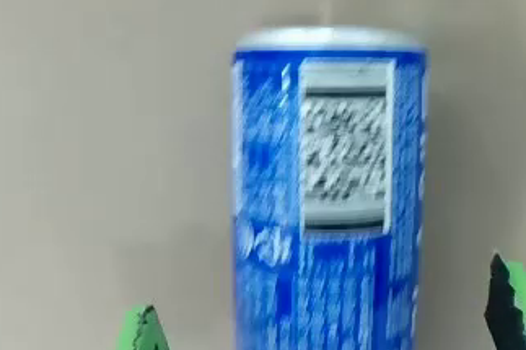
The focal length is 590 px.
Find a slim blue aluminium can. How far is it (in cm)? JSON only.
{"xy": [329, 100], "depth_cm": 13.1}
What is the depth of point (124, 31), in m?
0.18
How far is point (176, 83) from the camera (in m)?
0.19
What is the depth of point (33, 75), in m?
0.19
